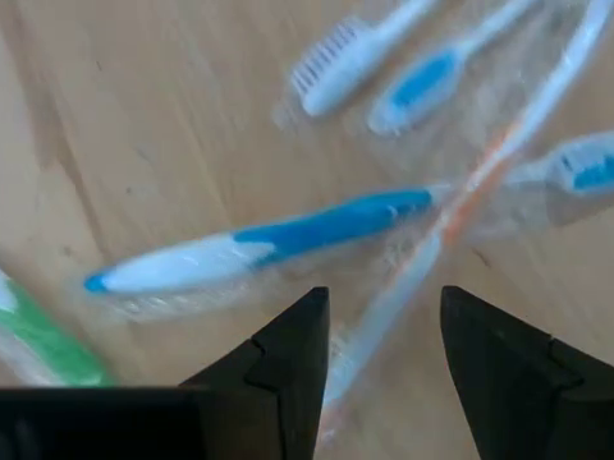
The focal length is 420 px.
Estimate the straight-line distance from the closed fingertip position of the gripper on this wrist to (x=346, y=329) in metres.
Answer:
0.025

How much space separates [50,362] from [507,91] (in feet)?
0.568

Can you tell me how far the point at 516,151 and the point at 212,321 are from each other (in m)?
0.109

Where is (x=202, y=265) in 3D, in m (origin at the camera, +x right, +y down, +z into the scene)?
(-0.033, 0.011, 0.134)

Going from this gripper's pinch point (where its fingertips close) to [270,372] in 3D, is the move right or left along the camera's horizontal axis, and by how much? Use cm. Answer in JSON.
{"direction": "left", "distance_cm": 2.6}

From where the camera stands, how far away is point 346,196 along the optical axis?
129 mm

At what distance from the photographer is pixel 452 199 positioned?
0.121 m

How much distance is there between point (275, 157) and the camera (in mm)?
136

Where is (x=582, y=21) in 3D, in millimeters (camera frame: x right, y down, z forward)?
(80, -61, 112)

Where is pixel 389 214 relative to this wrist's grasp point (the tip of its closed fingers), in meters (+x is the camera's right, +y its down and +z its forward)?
(0.005, -0.024, 0.014)

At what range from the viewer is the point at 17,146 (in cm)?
16.3

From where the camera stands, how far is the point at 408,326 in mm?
123

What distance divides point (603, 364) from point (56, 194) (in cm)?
17.1

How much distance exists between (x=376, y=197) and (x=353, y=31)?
54 millimetres

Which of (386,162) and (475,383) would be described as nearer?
(475,383)

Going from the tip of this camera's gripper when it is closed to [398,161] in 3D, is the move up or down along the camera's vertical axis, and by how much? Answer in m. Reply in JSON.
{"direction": "up", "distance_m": 0.040}

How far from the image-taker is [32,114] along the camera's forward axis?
0.531 ft

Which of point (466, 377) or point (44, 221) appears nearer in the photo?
point (466, 377)

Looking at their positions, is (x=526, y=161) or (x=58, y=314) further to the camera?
(x=58, y=314)

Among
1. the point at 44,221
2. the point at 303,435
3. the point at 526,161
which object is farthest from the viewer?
the point at 44,221

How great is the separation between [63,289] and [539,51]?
0.177 m

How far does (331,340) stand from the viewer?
12.9 cm

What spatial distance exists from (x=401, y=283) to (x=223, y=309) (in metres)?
0.059

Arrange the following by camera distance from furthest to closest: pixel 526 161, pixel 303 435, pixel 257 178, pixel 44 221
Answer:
pixel 44 221 → pixel 257 178 → pixel 526 161 → pixel 303 435

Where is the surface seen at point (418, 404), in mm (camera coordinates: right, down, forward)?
(34, 53, 121)

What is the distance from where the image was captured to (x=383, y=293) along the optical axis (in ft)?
0.411

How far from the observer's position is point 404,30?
126mm
